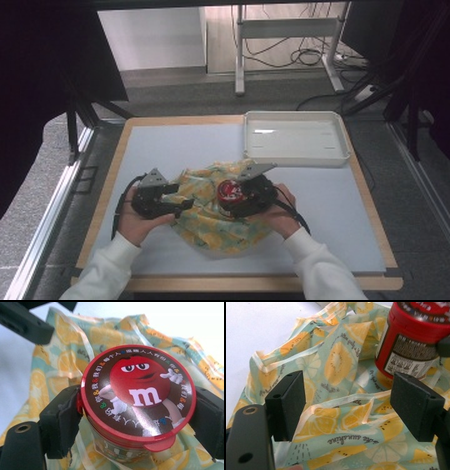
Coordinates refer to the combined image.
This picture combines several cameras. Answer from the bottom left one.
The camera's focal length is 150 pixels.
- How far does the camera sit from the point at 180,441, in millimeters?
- Approximately 147mm.
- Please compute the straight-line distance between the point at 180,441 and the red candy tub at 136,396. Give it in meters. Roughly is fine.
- Approximately 0.10m.
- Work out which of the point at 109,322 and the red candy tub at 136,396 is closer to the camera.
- The red candy tub at 136,396.
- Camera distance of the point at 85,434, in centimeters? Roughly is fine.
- Approximately 17cm.
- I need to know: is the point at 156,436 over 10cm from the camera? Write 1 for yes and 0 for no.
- 0
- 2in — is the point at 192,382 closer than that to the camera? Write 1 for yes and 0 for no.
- 0
